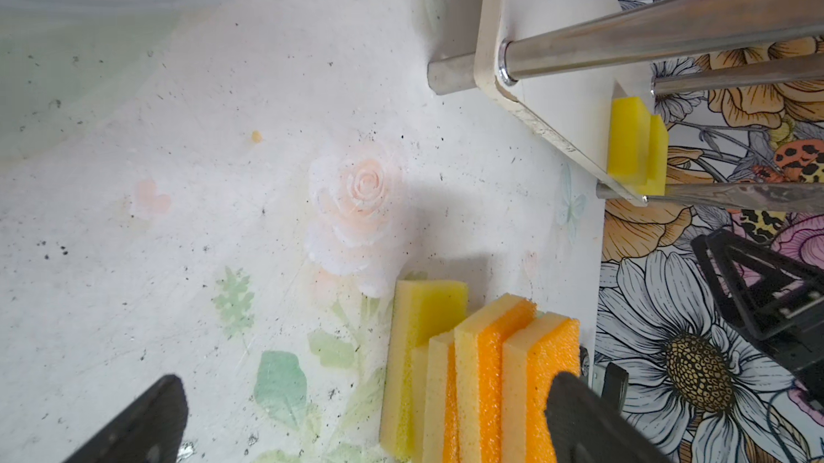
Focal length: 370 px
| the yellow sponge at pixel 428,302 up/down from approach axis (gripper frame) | Down by 10.8 centimetres. |
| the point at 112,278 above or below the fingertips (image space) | Above. |
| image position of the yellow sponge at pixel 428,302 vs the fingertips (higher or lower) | Higher. |
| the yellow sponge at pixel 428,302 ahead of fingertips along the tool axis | 14.8 centimetres. |
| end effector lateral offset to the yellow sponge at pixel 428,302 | Right by 4.2 centimetres. |
